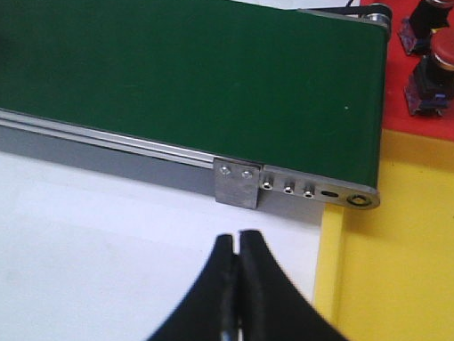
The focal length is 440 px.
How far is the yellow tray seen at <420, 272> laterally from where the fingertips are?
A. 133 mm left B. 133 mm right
B.
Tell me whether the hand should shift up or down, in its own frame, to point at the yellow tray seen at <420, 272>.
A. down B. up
A.
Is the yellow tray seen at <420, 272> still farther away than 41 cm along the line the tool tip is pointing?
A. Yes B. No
B.
